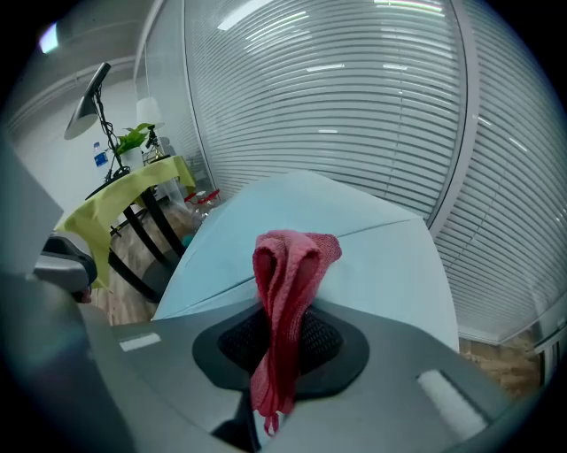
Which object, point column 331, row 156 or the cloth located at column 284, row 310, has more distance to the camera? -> point column 331, row 156
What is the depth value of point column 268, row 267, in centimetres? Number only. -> 9.0
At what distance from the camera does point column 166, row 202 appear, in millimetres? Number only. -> 2231
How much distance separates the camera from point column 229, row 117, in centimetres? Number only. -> 48.4
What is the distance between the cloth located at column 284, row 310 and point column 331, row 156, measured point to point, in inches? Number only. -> 17.3
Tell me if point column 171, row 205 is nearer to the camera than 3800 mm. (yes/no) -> Yes.
